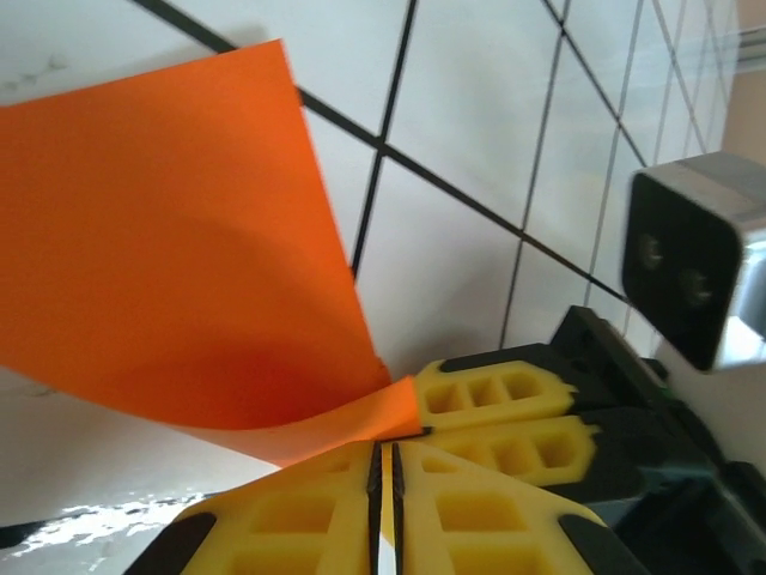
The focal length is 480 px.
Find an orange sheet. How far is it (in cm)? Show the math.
Location: (176, 288)
Edges: (134, 78), (220, 427)
Apparent size = √((220 − 134)² + (427 − 78)²) = 359 px
Physical size ≈ 7.7 cm
Depth = focal length × physical size ÷ apparent size = 480 × 7.7 ÷ 359 = 10.3 cm
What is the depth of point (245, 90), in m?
0.104
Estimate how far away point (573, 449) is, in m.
0.118
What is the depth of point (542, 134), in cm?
21.8
